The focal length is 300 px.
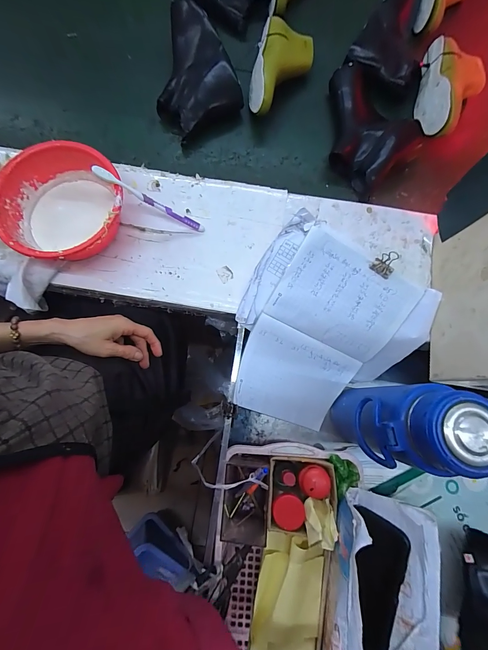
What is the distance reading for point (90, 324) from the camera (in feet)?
1.442

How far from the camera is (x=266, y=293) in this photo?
483 millimetres

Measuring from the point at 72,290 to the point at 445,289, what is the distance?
0.613 metres

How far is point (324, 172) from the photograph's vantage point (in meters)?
0.581

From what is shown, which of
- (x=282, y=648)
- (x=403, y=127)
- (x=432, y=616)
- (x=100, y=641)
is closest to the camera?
(x=100, y=641)

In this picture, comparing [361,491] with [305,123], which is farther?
[305,123]

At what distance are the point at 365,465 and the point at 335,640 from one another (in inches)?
9.50

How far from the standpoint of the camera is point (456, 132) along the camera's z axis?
2.025 ft

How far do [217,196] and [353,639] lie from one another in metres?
0.653

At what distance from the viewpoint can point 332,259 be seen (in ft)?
1.537

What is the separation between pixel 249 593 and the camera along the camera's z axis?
1.648 feet

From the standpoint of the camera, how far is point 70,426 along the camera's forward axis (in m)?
0.271

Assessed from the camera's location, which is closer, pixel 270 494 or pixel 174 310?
pixel 270 494

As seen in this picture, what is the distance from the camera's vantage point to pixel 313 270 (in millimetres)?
471

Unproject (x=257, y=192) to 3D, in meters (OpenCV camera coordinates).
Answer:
(0.023, -0.241, 0.531)

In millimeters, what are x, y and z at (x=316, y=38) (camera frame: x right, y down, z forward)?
(176, -703, 715)

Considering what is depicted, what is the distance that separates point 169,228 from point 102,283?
0.147 meters

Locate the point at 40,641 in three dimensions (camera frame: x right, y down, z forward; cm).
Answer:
(-10.7, 16.6, 15.6)

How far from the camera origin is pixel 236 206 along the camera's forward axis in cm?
52.3

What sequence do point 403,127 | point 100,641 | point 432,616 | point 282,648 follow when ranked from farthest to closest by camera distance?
point 403,127 > point 282,648 > point 432,616 > point 100,641

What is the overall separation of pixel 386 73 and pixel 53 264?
0.733 metres

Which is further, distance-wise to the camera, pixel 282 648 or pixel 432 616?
pixel 282 648

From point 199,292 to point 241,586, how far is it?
494 mm
